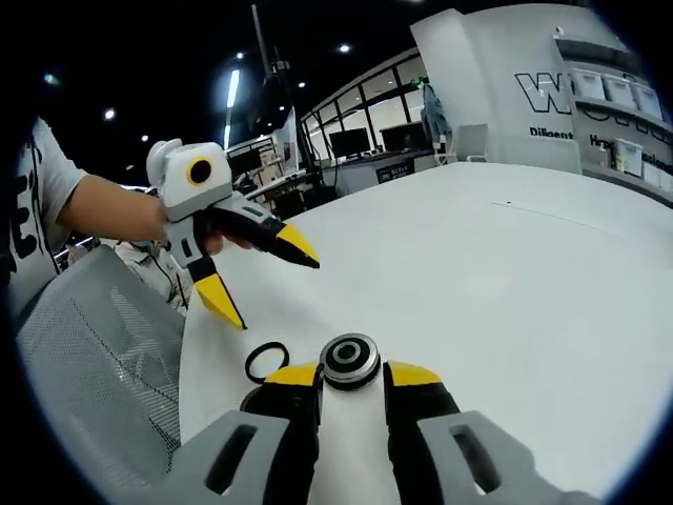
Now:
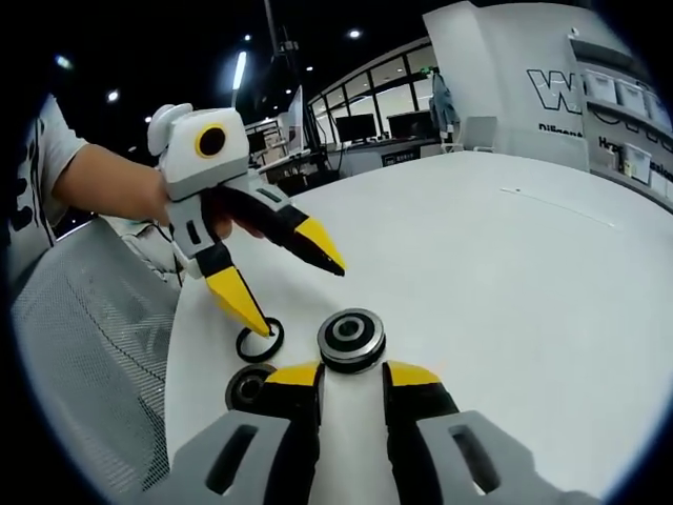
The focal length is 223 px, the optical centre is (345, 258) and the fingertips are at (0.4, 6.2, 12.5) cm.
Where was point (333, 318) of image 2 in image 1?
[333, 342]
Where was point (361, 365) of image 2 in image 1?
[358, 384]
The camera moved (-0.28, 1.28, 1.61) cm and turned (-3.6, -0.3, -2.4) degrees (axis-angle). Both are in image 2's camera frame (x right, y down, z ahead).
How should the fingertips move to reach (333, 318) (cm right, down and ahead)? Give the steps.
In image 1: (333, 342)
Lens distortion: small
With the camera's turn undone = (333, 342) rotated by (3.6, 0.3, 2.4) degrees = (331, 326)
Disparity in y = 326 - 318 = 8 px, too small to triangulate
Depth by eye ≈ 14.5 cm
Right of the camera = (x - centre x) × depth / focal length = (333 - 345) × 14.5 / 223 = -0.8 cm
Down from the camera = (y - centre y) × depth / focal length = (318 - 258) × 14.5 / 223 = 3.9 cm
From the fingertips = (right, down, depth) - fingertips = (-0.8, 3.9, 14.5) - (0.4, 6.2, 12.5) = (-1.2, -2.3, 2.0) cm
Between the fingers? no
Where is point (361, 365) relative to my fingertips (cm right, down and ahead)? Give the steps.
In image 1: (358, 384)
Lens distortion: too large to triangulate
Depth by eye ≈ 12.0 cm
Right of the camera ≈ 0.9 cm
Down from the camera ≈ 6.3 cm
From the fingertips = (right, down, depth) - fingertips = (0.9, 6.3, 12.0) - (0.4, 6.2, 12.5) = (0.5, 0.1, -0.5) cm
Between the fingers? yes
